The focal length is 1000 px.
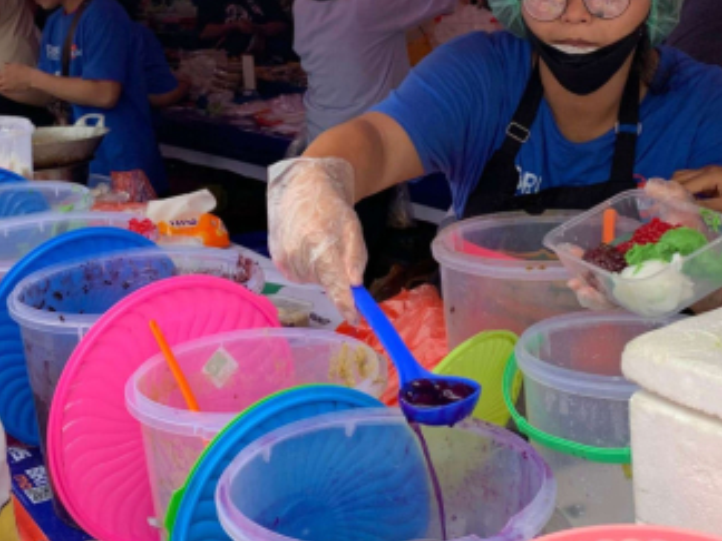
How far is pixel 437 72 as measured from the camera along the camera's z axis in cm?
230

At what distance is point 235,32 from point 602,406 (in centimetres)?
844

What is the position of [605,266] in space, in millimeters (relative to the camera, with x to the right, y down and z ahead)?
(383, -8, 1597)

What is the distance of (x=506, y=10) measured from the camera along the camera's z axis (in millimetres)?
2351

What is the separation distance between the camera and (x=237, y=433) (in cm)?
124

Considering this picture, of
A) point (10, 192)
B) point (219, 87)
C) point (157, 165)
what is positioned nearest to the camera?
point (10, 192)

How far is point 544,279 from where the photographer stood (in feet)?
5.63

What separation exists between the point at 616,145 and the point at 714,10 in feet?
6.70

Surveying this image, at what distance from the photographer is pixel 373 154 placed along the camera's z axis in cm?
219

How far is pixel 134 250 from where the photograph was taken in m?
2.18

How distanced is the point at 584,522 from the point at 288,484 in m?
0.37

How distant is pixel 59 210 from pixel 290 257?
1.20 meters

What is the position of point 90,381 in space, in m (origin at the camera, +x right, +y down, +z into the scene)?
(-0.45, 0.19, 1.66)

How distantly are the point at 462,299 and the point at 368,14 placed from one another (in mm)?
3711

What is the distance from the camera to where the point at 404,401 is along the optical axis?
1183 mm

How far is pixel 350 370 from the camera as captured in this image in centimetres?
167

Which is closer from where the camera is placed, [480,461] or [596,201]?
[480,461]

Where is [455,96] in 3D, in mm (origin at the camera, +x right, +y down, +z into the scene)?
(214, -395, 2274)

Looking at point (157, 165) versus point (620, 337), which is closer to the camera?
point (620, 337)

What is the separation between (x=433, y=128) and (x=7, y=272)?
98 centimetres

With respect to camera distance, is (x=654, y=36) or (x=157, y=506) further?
(x=654, y=36)

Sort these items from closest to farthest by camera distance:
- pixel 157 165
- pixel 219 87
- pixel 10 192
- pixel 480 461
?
pixel 480 461 < pixel 10 192 < pixel 157 165 < pixel 219 87

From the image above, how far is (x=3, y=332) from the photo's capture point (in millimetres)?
2042
